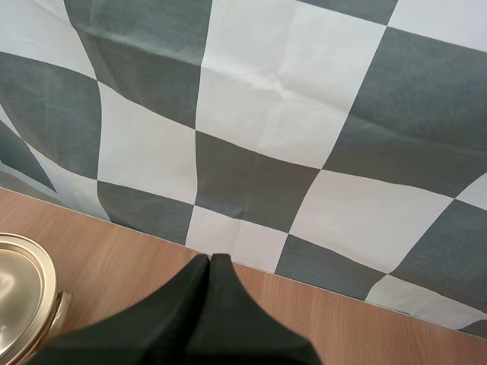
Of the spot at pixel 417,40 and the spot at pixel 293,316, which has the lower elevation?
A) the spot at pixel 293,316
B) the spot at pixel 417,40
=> A)
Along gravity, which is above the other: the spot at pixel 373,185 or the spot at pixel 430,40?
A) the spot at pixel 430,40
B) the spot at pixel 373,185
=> A)
